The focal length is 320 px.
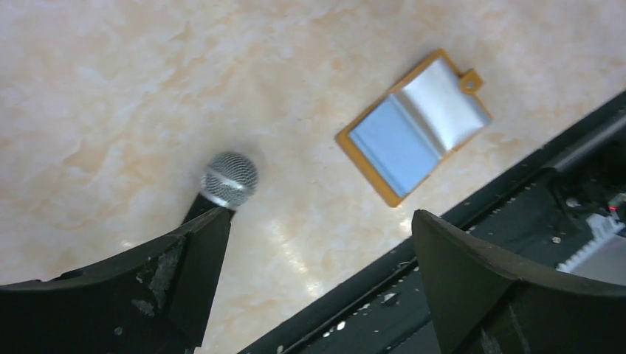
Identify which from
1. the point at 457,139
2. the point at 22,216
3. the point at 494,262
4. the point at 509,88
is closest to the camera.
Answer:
the point at 494,262

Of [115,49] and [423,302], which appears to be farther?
[423,302]

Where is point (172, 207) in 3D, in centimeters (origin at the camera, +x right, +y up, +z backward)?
(-14.3, -3.0, -31.1)

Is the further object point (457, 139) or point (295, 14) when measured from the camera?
point (457, 139)

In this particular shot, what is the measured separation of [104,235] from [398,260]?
30.5 cm

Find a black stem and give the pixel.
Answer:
(198, 209)

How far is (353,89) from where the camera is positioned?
0.347m

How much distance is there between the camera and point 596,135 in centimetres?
41.5

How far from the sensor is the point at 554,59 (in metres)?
0.402

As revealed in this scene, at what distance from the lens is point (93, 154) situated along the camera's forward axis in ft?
0.970

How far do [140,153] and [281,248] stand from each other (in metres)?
0.167

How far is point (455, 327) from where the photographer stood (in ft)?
0.333

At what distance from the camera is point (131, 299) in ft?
0.242

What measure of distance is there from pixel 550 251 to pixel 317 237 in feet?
0.989

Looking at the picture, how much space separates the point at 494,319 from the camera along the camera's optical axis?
79mm

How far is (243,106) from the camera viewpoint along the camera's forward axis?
323mm

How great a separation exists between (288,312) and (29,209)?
26.2 centimetres

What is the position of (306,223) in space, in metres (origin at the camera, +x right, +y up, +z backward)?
(-0.012, -0.049, -0.340)
